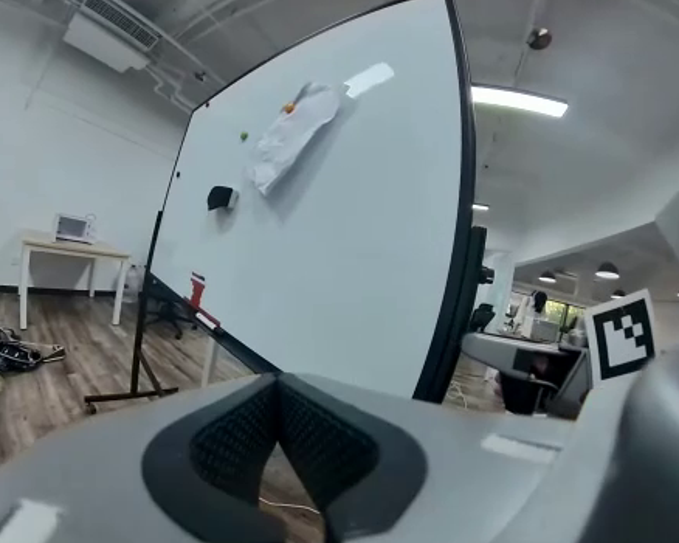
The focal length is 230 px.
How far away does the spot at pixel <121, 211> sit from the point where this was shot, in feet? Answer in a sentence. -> The spot at pixel <121, 211> sits about 6.6 feet away.
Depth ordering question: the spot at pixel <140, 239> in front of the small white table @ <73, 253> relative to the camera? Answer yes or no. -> No.
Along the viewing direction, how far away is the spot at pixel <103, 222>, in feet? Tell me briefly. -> 6.0 feet or so.
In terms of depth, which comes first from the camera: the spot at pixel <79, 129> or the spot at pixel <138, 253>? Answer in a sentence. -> The spot at pixel <79, 129> is closer.
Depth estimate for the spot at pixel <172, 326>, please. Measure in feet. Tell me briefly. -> Close to 6.9 feet.
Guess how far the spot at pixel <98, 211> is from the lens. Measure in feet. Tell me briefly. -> Looks like 5.7 feet.
